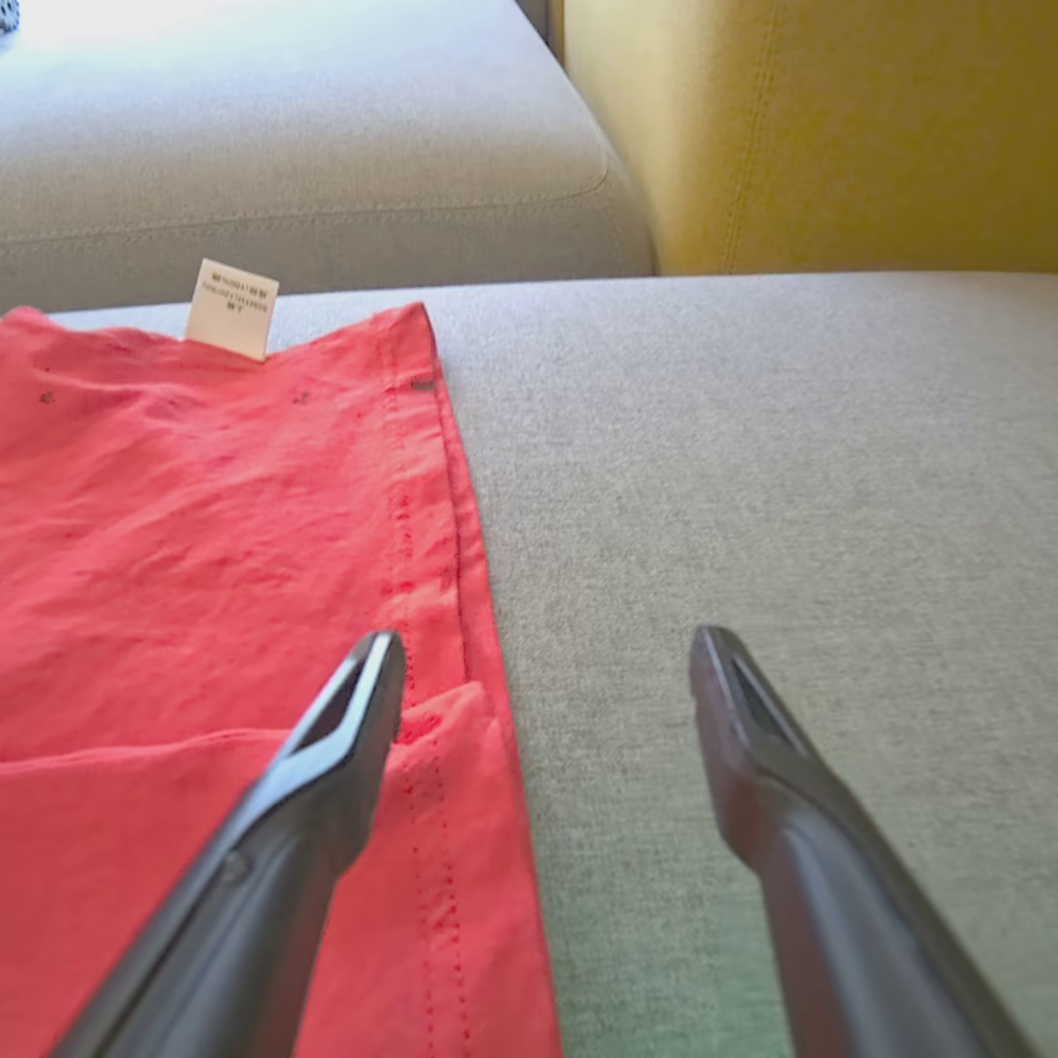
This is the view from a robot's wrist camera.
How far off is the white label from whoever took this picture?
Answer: around 9.8 inches
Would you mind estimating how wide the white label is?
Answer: around 1.0 inches
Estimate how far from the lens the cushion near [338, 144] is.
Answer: around 18.9 inches
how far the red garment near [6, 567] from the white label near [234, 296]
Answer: around 4.9 inches
